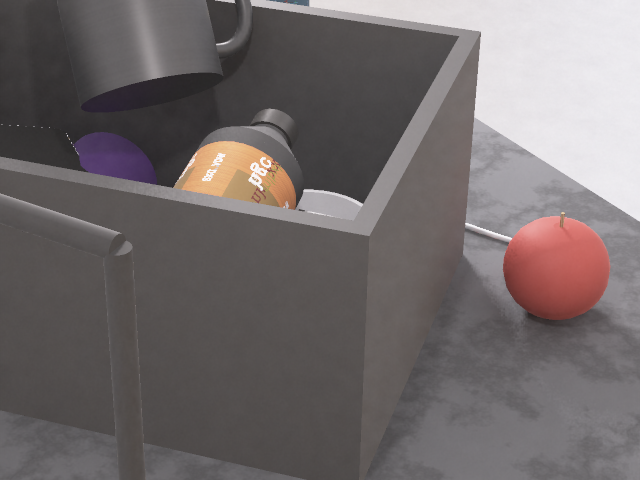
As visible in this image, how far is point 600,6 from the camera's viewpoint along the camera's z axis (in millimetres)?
3436

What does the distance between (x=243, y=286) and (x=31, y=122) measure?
0.36 metres

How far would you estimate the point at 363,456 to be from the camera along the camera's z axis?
844mm

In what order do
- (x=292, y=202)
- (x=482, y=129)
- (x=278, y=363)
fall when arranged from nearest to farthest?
(x=278, y=363), (x=292, y=202), (x=482, y=129)

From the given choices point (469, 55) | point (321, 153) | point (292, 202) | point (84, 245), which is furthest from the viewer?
point (321, 153)

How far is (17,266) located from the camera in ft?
2.76

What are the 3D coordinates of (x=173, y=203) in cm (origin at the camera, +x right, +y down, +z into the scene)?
(-7.6, -1.9, 78.4)

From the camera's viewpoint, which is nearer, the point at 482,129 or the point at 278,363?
the point at 278,363

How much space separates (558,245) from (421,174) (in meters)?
0.14

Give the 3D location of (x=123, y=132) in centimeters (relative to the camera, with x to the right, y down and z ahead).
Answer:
(-14.1, -7.7, 108.0)

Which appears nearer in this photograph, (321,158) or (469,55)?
(469,55)

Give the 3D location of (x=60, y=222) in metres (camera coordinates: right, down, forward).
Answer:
(-0.075, -0.005, 0.434)

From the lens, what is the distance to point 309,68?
1006mm

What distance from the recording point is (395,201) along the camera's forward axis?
804 millimetres

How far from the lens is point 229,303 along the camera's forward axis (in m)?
0.81

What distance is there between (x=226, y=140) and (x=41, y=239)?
126 millimetres

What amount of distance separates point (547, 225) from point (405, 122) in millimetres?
118

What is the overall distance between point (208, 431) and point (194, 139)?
273 mm

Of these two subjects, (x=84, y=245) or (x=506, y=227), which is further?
(x=506, y=227)

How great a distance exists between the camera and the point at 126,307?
0.44 m

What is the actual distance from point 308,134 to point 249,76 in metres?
0.06

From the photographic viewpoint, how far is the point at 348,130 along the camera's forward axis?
1021 mm

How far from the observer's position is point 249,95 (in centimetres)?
103.1
